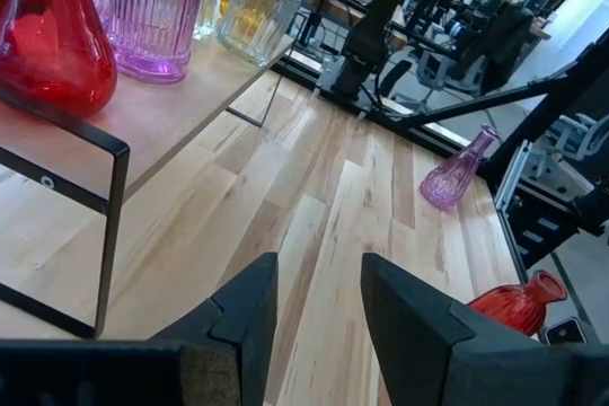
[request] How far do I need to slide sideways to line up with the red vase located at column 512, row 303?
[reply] Measured left/right from the fingertips, the red vase located at column 512, row 303 sits 0.228 m to the right.
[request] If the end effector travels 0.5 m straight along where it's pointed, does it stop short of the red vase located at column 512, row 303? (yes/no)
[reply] No.
